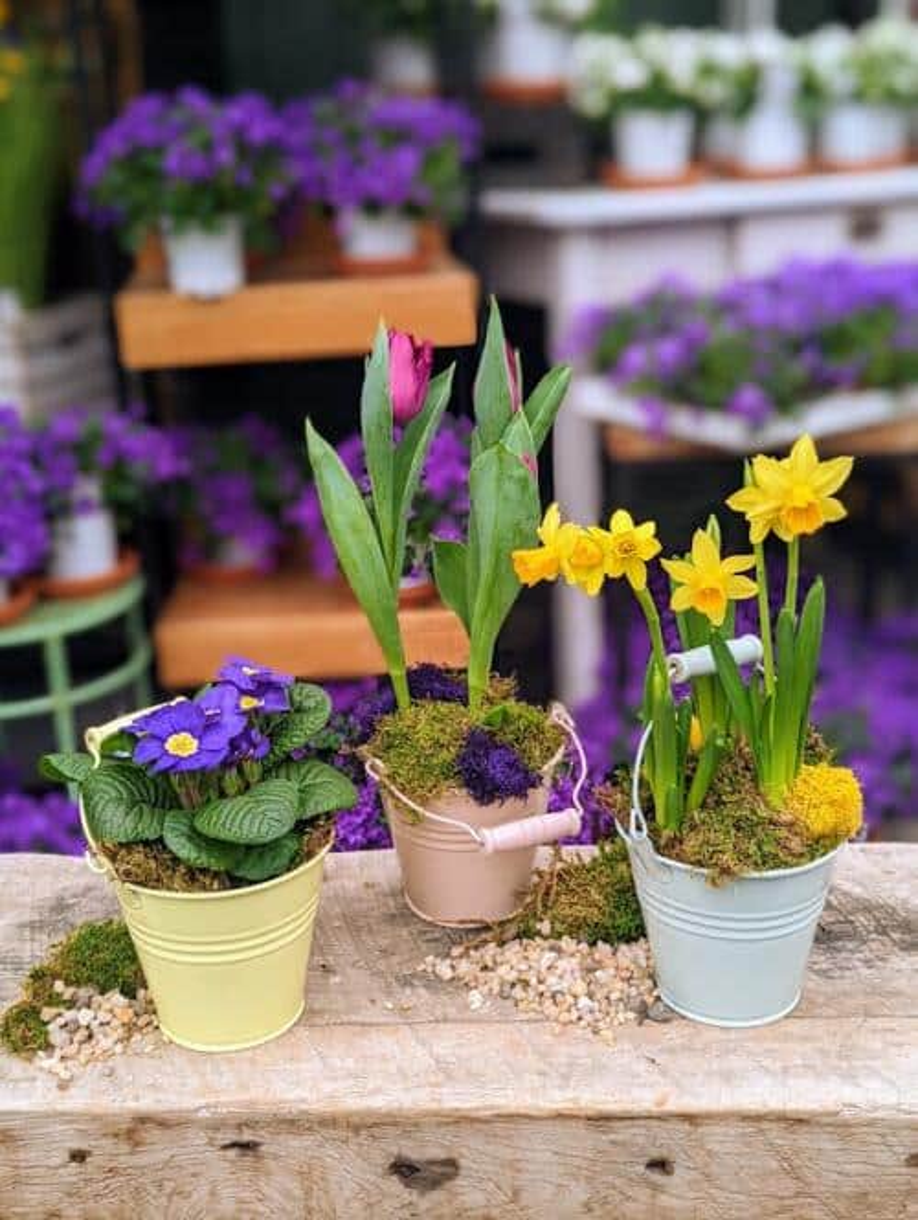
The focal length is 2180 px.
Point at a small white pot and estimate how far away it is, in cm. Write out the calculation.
Position in the image: (83, 537)
Edges: (76, 579), (96, 478)
Size in the image = √((96 - 76)² + (579 - 478)²) = 103 px
Real size ≈ 10.2 cm
Depth = focal length · real size / size in the image = 2180 · 10.2 / 103 = 215.9 cm
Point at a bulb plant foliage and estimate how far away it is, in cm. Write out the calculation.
Position in the image: (399, 484)
Edges: (403, 708), (494, 304)
Size in the image = √((494 - 403)² + (708 - 304)²) = 414 px
Real size ≈ 24.7 cm
Depth = focal length · real size / size in the image = 2180 · 24.7 / 414 = 130.1 cm
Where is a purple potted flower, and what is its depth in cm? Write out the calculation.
Position in the image: (215, 846)
Edges: (219, 673), (226, 1048)
Size in the image = √((226 - 219)² + (1048 - 673)²) = 375 px
Real size ≈ 20.9 cm
Depth = focal length · real size / size in the image = 2180 · 20.9 / 375 = 121.5 cm
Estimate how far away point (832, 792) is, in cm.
122.4
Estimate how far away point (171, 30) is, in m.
2.43
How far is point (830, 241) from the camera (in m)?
2.44
